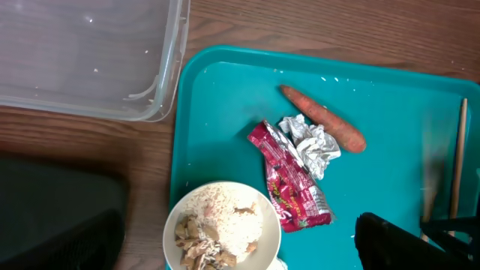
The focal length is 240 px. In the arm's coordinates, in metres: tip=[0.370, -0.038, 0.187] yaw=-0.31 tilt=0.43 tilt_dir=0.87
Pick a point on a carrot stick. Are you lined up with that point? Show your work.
Carrot stick: pixel (322, 119)
Where the gripper would land: (211, 155)
Error right in the image ≈ 0.124 m
Error up in the image ≈ 0.043 m
Image right, in the arm's axes = (cos(yaw), sin(yaw)) = (cos(-0.31), sin(-0.31)) = (0.952, -0.305)
Image up, in the arm's axes = (-sin(yaw), cos(yaw)) = (0.305, 0.952)
Move = error right × image right + error up × image up = 0.124 × (0.952, -0.305) + 0.043 × (0.305, 0.952) = (0.131, 0.003) m
Goal = tip + move = (0.370, -0.038) + (0.131, 0.003) = (0.501, -0.035) m
Distance to move = √(0.131² + 0.003²) = 0.131 m
Lined up (within 0.02 m)? 0.131 ≥ 0.02, so no
